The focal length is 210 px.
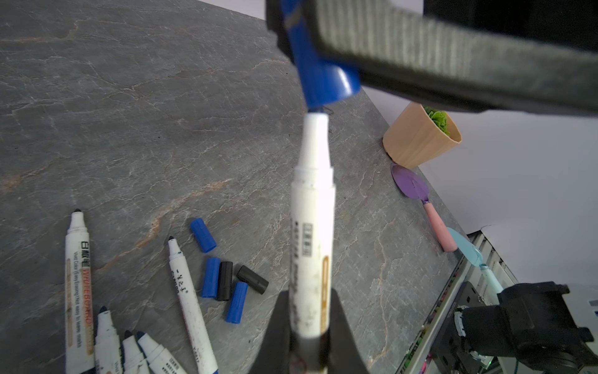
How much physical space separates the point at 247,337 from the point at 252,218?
0.387ft

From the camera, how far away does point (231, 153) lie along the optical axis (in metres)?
0.300

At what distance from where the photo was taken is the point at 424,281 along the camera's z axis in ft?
1.201

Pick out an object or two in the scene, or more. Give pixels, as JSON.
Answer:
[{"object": "white pen", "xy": [312, 207]}, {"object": "blue pen cap", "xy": [320, 78]}]

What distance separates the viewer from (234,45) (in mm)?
427

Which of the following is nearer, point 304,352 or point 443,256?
point 304,352

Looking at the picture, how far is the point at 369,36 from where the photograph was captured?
0.132 feet

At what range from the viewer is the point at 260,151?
0.328 meters

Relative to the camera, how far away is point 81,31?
27.7cm

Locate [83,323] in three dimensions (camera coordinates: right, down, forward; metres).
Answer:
(-0.162, 0.096, 0.154)

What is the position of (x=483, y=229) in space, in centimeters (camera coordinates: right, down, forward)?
(48.7, 11.7, 56.9)

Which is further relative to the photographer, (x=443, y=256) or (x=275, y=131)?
(x=443, y=256)

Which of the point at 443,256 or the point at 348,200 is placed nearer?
the point at 348,200

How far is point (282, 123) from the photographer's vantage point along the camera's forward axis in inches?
15.14

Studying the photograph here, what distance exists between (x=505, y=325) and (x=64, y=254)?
50.8 centimetres

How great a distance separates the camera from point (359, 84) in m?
0.050

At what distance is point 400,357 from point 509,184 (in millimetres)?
482

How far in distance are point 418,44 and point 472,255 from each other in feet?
1.797
